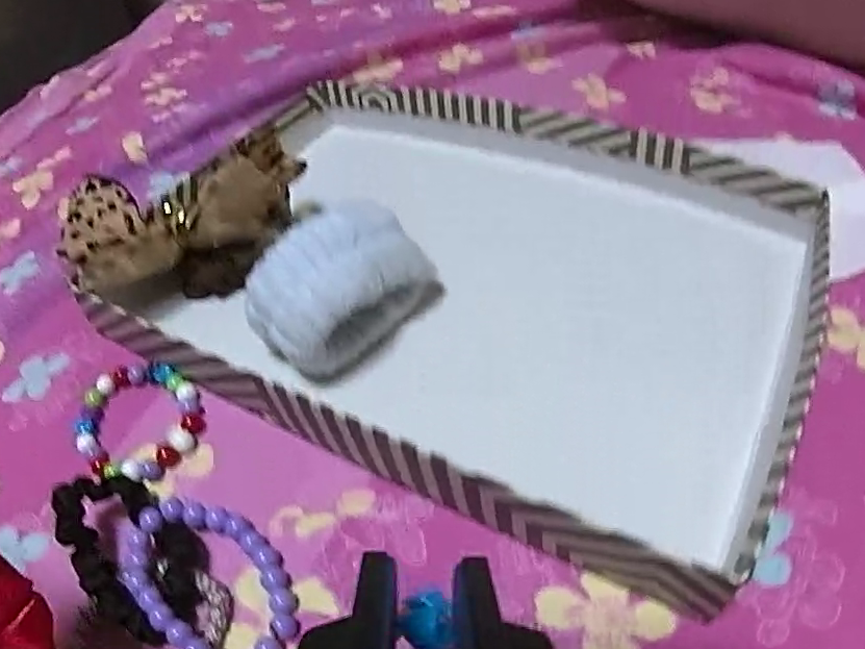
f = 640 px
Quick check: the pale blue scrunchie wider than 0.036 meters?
Yep.
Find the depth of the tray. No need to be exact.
It's roughly 0.25 meters from the lens.
